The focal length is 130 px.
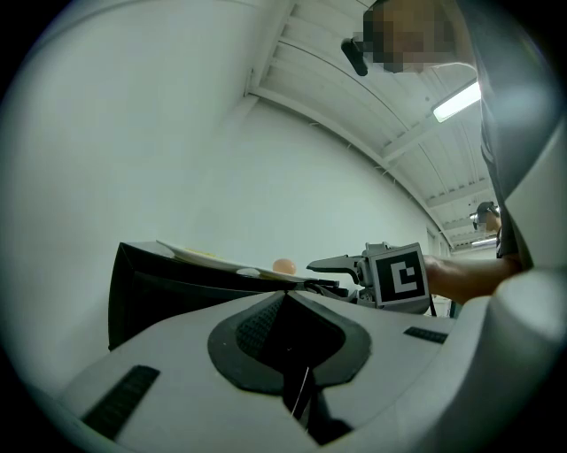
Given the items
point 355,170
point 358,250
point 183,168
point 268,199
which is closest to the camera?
point 183,168

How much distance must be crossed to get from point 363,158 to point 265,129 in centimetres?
135.7

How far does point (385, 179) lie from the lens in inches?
66.51

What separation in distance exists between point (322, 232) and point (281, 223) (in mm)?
364

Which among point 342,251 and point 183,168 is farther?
point 342,251

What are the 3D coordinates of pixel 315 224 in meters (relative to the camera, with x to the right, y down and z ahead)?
(0.254, -0.013, 1.094)

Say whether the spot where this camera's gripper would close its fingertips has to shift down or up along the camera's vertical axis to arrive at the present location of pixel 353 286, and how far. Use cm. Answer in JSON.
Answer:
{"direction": "down", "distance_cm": 50.2}

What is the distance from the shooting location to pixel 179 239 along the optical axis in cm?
69.8

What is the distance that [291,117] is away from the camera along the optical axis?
4.248 feet

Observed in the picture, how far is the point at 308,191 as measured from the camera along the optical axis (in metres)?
1.14

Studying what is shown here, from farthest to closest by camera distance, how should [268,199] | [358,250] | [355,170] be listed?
[355,170], [358,250], [268,199]

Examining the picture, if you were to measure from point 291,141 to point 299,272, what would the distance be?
3.996 feet

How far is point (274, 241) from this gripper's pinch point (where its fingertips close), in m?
0.84

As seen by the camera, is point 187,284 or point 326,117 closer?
point 187,284

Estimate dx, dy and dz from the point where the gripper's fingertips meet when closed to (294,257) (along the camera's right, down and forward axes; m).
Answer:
(0.061, 0.179, 0.863)

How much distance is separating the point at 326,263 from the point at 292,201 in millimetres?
880

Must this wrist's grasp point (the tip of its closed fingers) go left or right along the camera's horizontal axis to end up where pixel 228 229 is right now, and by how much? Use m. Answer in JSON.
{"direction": "left", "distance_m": 0.387}

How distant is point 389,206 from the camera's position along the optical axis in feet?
5.15

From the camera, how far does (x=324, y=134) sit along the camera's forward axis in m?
1.41

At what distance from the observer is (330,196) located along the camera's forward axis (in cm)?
121.2

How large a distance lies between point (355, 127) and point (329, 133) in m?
0.38

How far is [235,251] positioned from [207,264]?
0.75 metres

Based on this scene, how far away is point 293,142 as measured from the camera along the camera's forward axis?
120.7 centimetres

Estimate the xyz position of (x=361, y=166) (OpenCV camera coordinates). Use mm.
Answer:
(983, -770, 1518)

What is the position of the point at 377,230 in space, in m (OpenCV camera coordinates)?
(1.076, 0.054, 1.375)

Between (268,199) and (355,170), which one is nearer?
(268,199)

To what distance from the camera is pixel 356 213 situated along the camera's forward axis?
4.256 ft
